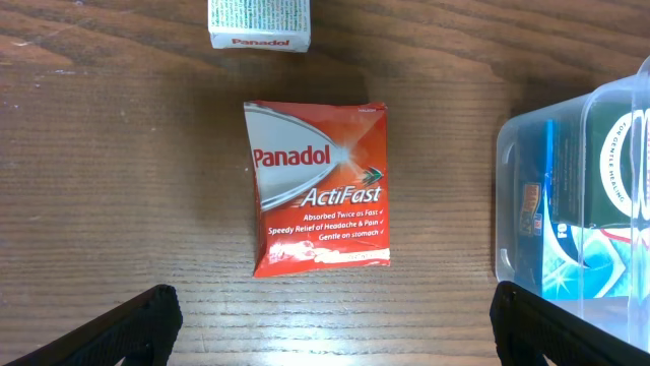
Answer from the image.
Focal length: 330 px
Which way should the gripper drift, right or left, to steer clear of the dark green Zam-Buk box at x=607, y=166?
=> Left.
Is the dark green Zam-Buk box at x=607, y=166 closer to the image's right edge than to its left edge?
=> Yes.
